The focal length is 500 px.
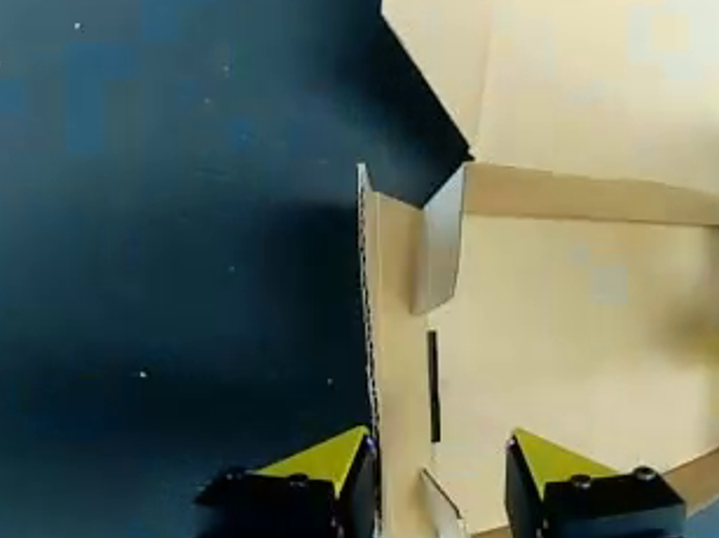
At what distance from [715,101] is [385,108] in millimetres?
138

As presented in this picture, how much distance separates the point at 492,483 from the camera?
18.7cm

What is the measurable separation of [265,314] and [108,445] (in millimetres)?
81

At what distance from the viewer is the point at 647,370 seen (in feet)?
0.679

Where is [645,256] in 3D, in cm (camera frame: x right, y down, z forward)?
(13.6, -0.6, 20.9)

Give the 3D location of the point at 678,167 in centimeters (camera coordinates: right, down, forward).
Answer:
(12.3, -4.0, 16.1)

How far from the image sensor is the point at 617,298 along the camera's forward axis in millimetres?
204

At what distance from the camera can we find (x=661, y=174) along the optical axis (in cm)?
16.0

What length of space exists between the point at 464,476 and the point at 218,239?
0.132 meters

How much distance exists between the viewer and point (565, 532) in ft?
0.215

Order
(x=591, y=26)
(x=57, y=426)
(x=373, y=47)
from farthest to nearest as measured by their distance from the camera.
1. (x=373, y=47)
2. (x=57, y=426)
3. (x=591, y=26)

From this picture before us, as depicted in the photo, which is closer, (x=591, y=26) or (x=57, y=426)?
(x=591, y=26)

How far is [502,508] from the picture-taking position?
18.7 cm

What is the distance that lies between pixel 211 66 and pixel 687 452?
296 millimetres

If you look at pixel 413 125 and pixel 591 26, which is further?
pixel 413 125

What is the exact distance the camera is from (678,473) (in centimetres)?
20.4

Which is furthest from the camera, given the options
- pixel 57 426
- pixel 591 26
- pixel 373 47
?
pixel 373 47

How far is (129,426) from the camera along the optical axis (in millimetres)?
163

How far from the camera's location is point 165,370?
0.549ft

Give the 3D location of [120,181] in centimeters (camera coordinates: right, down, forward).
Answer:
(-8.9, -3.1, 16.6)

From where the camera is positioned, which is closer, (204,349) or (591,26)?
(591,26)

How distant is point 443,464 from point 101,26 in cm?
22.4

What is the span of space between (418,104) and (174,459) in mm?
167
